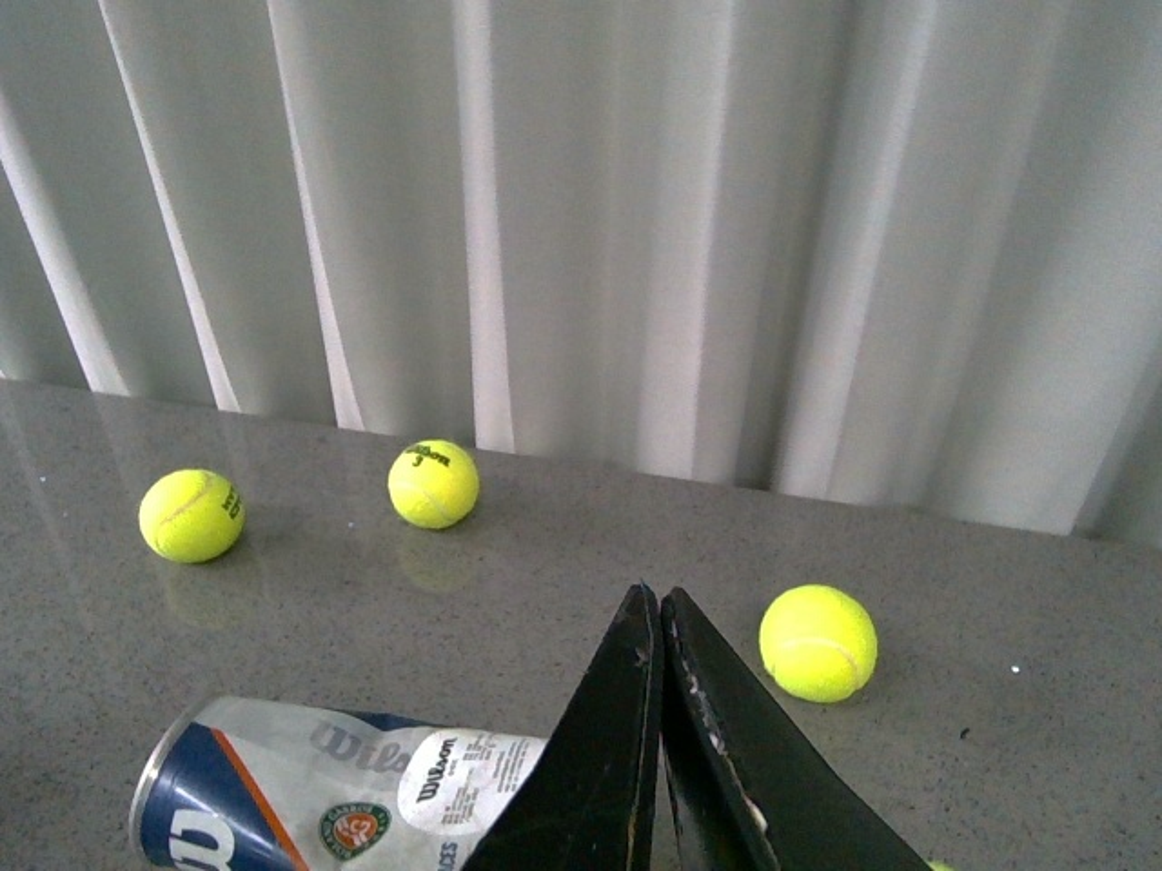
Is the ball too wide for a parallel gripper with a 4 cm stroke?
Yes

Relative to the can near column 309, row 797, where is the ball near column 817, row 639 along the camera's left/right, up/down and forward/back axes?
23.6 cm right; 2.2 cm up; 14.0 cm forward

